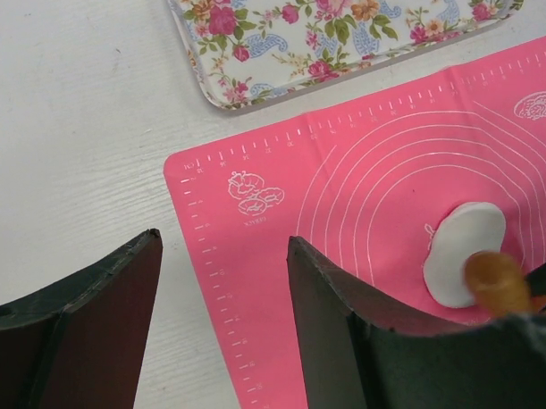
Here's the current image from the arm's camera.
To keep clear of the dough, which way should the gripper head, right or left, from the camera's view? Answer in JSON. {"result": "left"}
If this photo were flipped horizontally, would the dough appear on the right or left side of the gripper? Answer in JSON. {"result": "left"}
